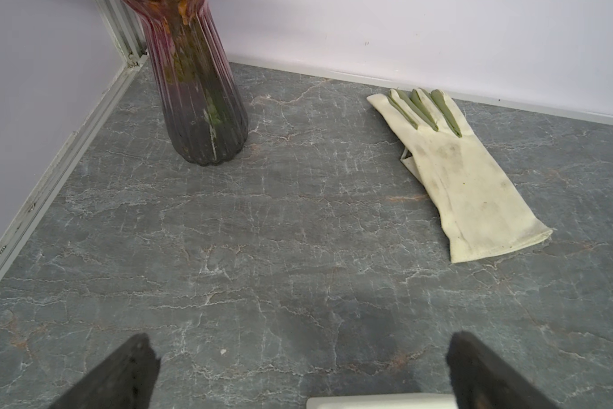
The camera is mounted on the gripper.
What lateral correction lines the TCP up with the glove at 489,224?
Answer:
Right by 9.2 inches
What planar move lines the claw up with the dark vase at 203,105, no forward motion?
Answer:
Left by 4.0 inches, up by 0.3 inches
How far into the scene is the dark vase at 203,105, counting from the camera?
Answer:
13.1 inches
Estimate how much forward motion is left before the fingertips draw even with the glove at 489,224.
Answer:
9.4 inches
